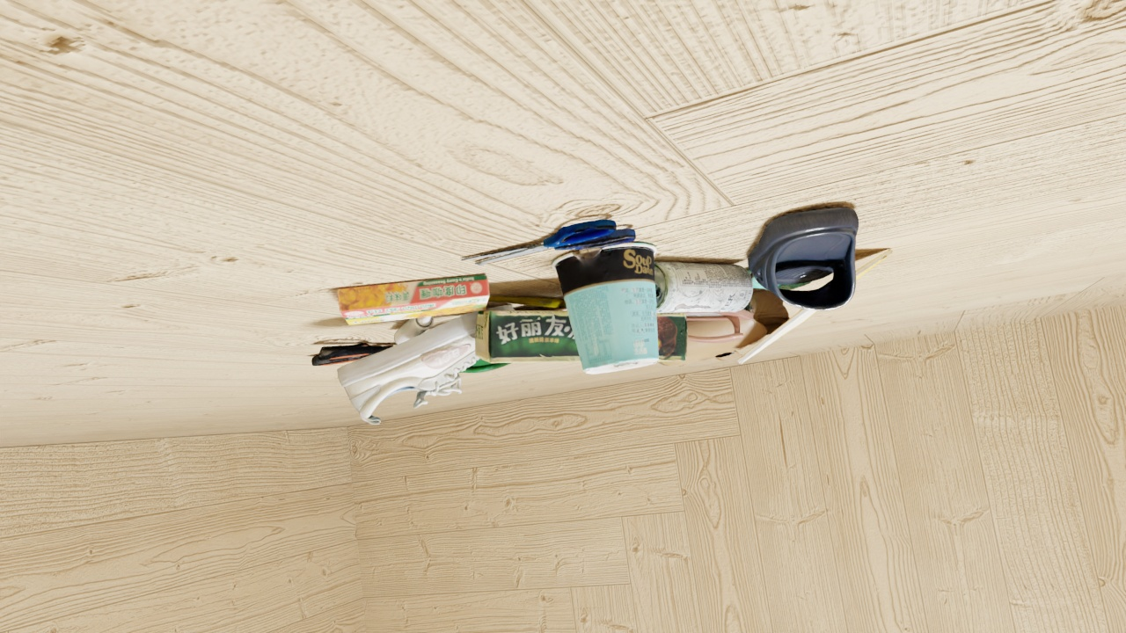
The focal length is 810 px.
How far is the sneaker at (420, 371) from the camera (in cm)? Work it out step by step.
Edge pixels: (340, 384), (476, 333)
Physical span across the view ≈ 18.6 cm
Span in the image = √((476 − 340)² + (384 − 333)²) = 145 px
Distance from the camera = focal length × physical span ÷ span in the image = 810 × 18.6 ÷ 145 = 103.9 cm
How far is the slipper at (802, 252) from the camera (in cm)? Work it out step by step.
Edge pixels: (747, 257), (854, 257)
Physical span across the view ≈ 11.6 cm
Span in the image = 854 − 747 = 107 px
Distance from the camera = focal length × physical span ÷ span in the image = 810 × 11.6 ÷ 107 = 87.8 cm
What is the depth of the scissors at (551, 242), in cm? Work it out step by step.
Edge pixels: (461, 258), (636, 232)
Physical span across the view ≈ 16.1 cm
Span in the image = √((636 − 461)² + (258 − 232)²) = 177 px
Distance from the camera = focal length × physical span ÷ span in the image = 810 × 16.1 ÷ 177 = 73.7 cm
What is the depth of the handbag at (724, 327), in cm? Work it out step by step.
Edge pixels: (661, 347), (788, 314)
Physical span across the view ≈ 19.0 cm
Span in the image = √((788 − 661)² + (347 − 314)²) = 131 px
Distance from the camera = focal length × physical span ÷ span in the image = 810 × 19.0 ÷ 131 = 117.5 cm
